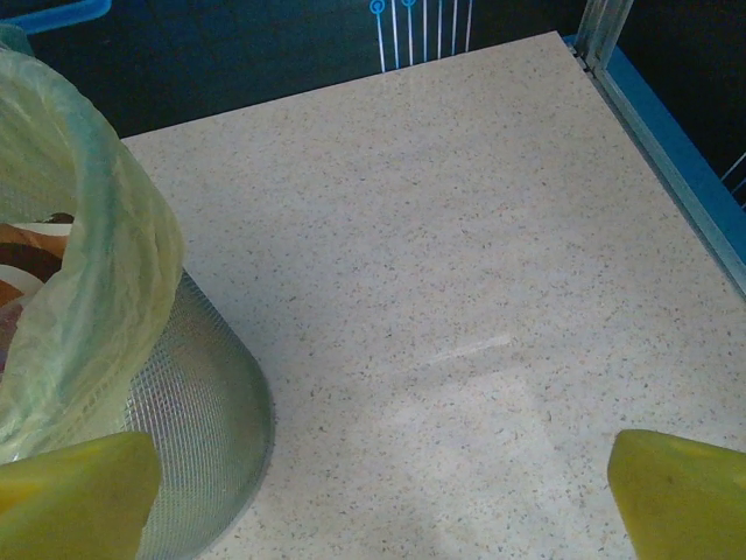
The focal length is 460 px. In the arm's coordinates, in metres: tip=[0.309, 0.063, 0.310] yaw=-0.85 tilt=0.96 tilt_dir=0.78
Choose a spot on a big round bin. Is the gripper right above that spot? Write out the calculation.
Big round bin: at (105, 280)
Where the gripper would land: (416, 511)
Error right in the picture ≈ -0.089 m
Error up in the picture ≈ 0.055 m
Picture right, in the arm's axes = (cos(yaw), sin(yaw)) = (cos(-0.85), sin(-0.85)) = (0.660, -0.751)
Picture up, in the arm's axes = (-sin(yaw), cos(yaw)) = (0.751, 0.660)
Move = error right × picture right + error up × picture up = -0.089 × (0.660, -0.751) + 0.055 × (0.751, 0.660) = (-0.017, 0.103) m
Target = tip + move = (0.309, 0.063) + (-0.017, 0.103) = (0.292, 0.166) m
Distance to move = √((-0.017)² + 0.103²) = 0.104 m
Lined up (within 0.02 m)? 0.104 ≥ 0.02, so no
